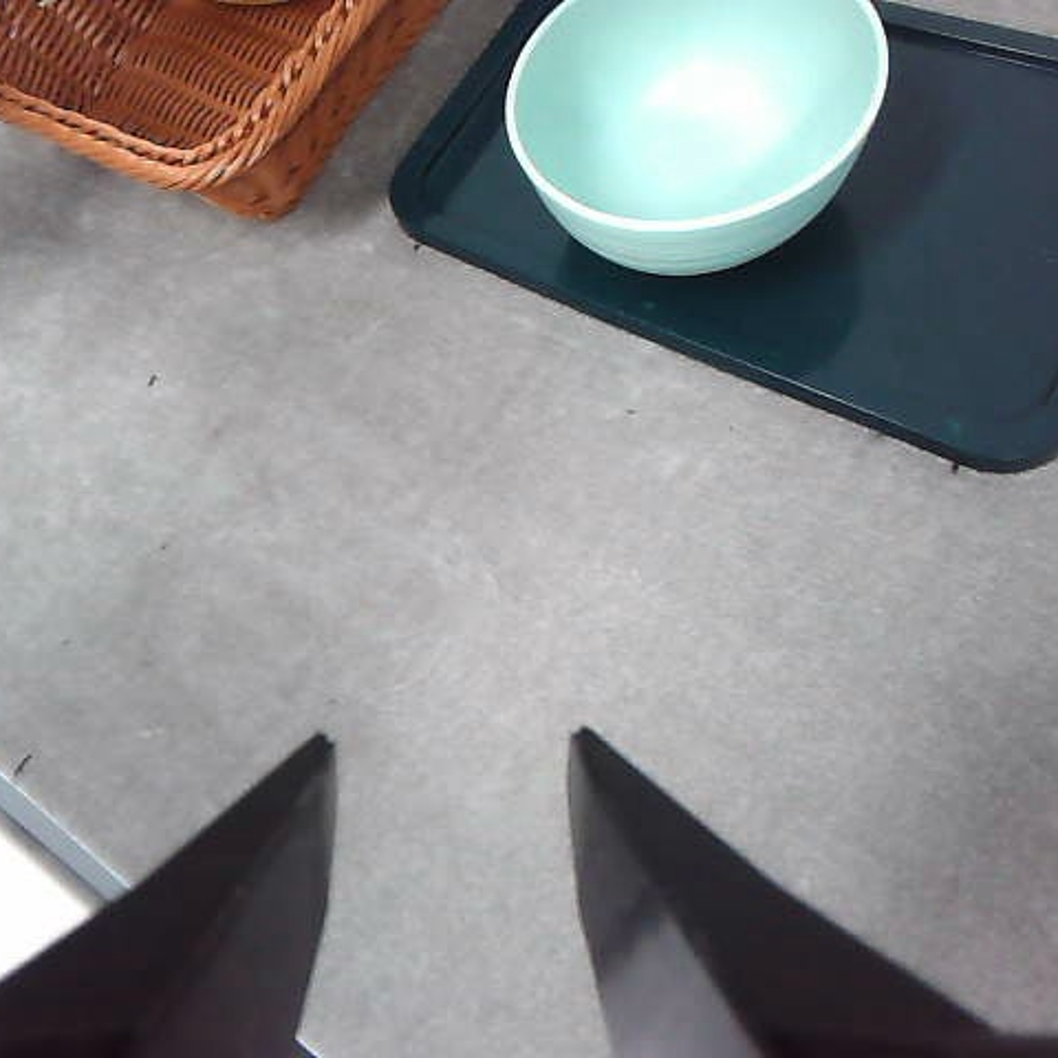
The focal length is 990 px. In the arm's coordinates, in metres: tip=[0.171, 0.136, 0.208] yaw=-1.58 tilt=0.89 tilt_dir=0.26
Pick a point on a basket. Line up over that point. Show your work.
Basket: pixel (221, 100)
Where the gripper would land: (651, 922)
Offset right in the image ≈ -0.160 m
Offset up in the image ≈ 0.350 m
Image right, in the arm's axes = (cos(yaw), sin(yaw)) = (cos(-1.58), sin(-1.58)) = (-0.009, -1.000)
Image up, in the arm's axes = (-sin(yaw), cos(yaw)) = (1.000, -0.009)
Move = offset right × image right + offset up × image up = -0.160 × (-0.009, -1.000) + 0.350 × (1.000, -0.009) = (0.351, 0.157) m
Target = tip + move = (0.171, 0.136) + (0.351, 0.157) = (0.522, 0.293) m
Length of the move = √(0.351² + 0.157²) = 0.385 m
Lined up to begin with (within 0.02 m)? 0.385 ≥ 0.02, so no
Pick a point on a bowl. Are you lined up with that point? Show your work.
Bowl: pixel (686, 131)
Where the gripper would land: (651, 922)
Offset right in the image ≈ 0.039 m
Offset up in the image ≈ 0.276 m
Image right, in the arm's axes = (cos(yaw), sin(yaw)) = (cos(-1.58), sin(-1.58)) = (-0.009, -1.000)
Image up, in the arm's axes = (-sin(yaw), cos(yaw)) = (1.000, -0.009)
Move = offset right × image right + offset up × image up = 0.039 × (-0.009, -1.000) + 0.276 × (1.000, -0.009) = (0.276, -0.041) m
Target = tip + move = (0.171, 0.136) + (0.276, -0.041) = (0.447, 0.095) m
Length of the move = √(0.276² + (-0.041)²) = 0.279 m
Lined up (within 0.02 m)? 0.279 ≥ 0.02, so no
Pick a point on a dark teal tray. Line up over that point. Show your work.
Dark teal tray: pixel (951, 309)
Where the gripper would land: (651, 922)
Offset right in the image ≈ 0.113 m
Offset up in the image ≈ 0.184 m
Image right, in the arm's axes = (cos(yaw), sin(yaw)) = (cos(-1.58), sin(-1.58)) = (-0.009, -1.000)
Image up, in the arm's axes = (-sin(yaw), cos(yaw)) = (1.000, -0.009)
Move = offset right × image right + offset up × image up = 0.113 × (-0.009, -1.000) + 0.184 × (1.000, -0.009) = (0.183, -0.115) m
Target = tip + move = (0.171, 0.136) + (0.183, -0.115) = (0.354, 0.021) m
Length of the move = √(0.183² + (-0.115)²) = 0.216 m
Lined up to begin with (within 0.02 m)? 0.216 ≥ 0.02, so no
